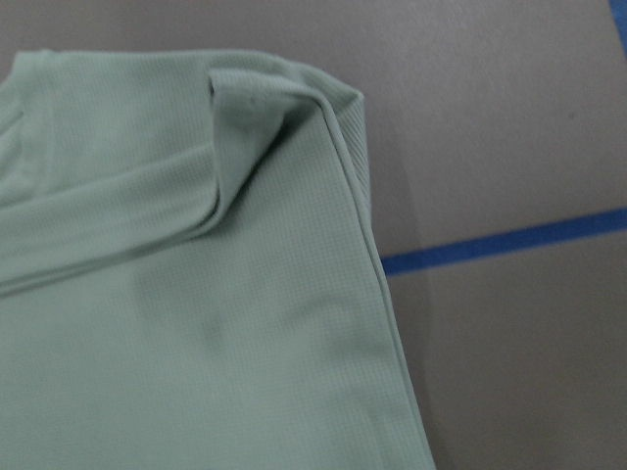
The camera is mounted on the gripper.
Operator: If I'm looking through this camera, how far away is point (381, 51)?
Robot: Around 23.3 cm.
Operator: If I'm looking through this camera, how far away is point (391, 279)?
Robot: Around 22.1 cm.
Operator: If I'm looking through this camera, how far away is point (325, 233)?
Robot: Around 21.8 cm.
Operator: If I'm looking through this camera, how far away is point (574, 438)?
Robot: Around 19.8 cm.
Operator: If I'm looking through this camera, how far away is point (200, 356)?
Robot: Around 23.1 cm.
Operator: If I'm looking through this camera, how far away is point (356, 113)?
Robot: Around 22.5 cm.
